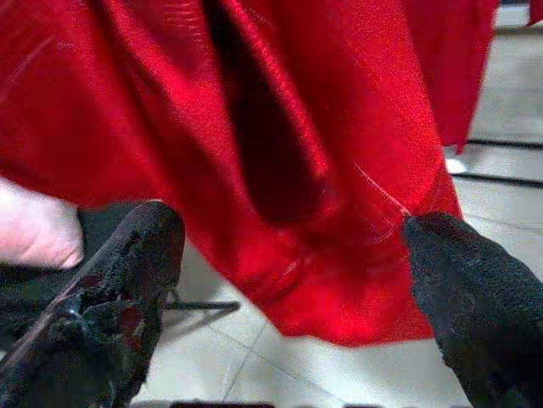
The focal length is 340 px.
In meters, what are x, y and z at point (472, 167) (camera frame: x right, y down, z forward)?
(0.577, -0.095, 0.951)

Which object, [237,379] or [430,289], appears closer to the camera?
[430,289]

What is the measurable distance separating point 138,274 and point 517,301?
73mm

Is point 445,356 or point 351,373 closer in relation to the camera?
point 445,356

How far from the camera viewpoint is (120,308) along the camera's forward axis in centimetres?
6.2

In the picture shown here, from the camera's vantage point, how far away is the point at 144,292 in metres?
0.07

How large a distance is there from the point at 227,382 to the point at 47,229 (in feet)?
1.72

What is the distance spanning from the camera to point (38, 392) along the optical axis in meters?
0.05

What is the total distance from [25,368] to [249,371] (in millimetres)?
855

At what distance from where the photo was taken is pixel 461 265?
0.07m

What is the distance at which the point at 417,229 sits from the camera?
9.1 centimetres

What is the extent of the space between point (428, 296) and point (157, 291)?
6.6 cm

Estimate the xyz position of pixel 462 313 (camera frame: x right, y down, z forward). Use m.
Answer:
(0.041, 0.024, 0.070)

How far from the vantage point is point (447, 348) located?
7.7 cm

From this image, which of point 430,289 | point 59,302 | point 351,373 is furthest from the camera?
point 351,373

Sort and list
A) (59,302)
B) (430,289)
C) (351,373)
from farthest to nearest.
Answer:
(351,373), (430,289), (59,302)

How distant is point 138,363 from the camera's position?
6.7cm

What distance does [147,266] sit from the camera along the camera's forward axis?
0.07m

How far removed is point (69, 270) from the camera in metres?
0.66

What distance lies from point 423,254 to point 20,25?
127mm

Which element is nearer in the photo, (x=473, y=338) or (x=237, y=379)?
(x=473, y=338)

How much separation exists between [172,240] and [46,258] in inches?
26.61

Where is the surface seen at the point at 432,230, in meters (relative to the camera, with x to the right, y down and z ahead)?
(0.042, 0.008, 0.086)
